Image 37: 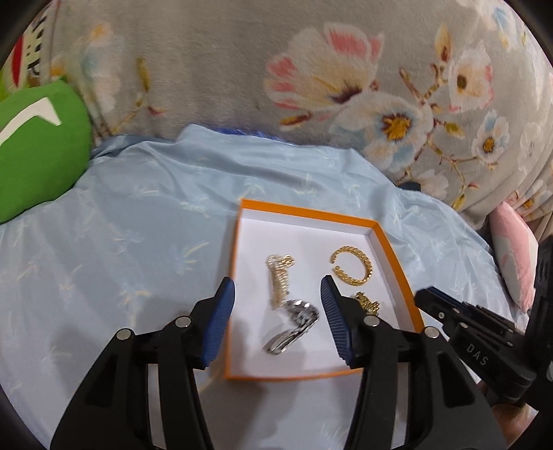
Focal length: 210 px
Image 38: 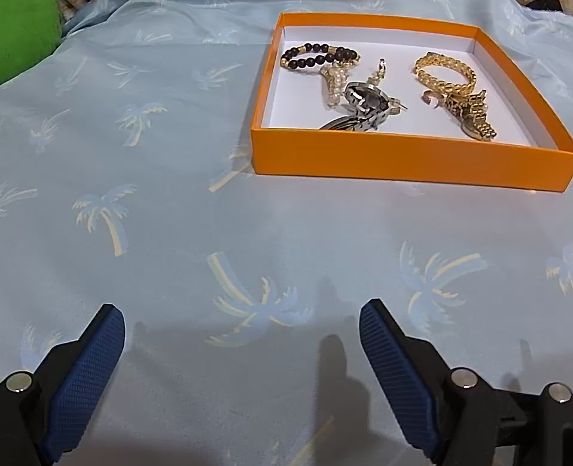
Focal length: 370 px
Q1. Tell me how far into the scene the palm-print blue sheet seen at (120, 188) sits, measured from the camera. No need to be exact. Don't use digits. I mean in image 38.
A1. two hundred millimetres

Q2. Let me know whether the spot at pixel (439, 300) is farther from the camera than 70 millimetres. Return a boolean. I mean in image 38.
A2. true

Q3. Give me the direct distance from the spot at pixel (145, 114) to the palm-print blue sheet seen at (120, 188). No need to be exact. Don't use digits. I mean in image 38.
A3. eighty-two millimetres

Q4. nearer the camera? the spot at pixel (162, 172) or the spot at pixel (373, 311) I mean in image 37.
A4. the spot at pixel (373, 311)

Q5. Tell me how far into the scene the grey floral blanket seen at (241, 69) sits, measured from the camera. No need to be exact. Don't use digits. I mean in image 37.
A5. two hundred seventy millimetres

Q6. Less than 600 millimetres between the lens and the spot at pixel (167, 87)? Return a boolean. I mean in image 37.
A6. true

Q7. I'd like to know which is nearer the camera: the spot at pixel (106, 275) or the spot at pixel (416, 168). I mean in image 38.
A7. the spot at pixel (106, 275)

